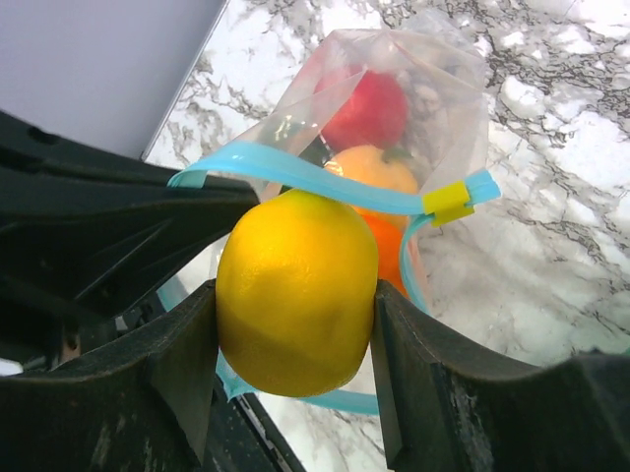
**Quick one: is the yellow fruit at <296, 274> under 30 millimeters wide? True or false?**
False.

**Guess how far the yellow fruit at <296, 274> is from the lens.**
11.6 centimeters, roughly.

